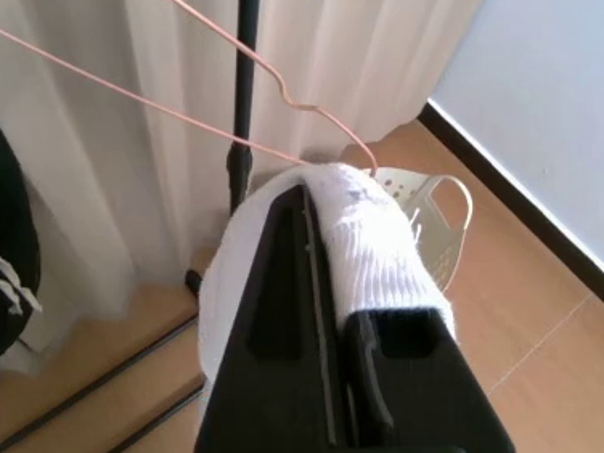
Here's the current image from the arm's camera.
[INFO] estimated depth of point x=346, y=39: 3.7 ft
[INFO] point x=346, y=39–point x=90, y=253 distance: 2.3 ft
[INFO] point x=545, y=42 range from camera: 4.4 ft
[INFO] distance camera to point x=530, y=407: 4.7 ft
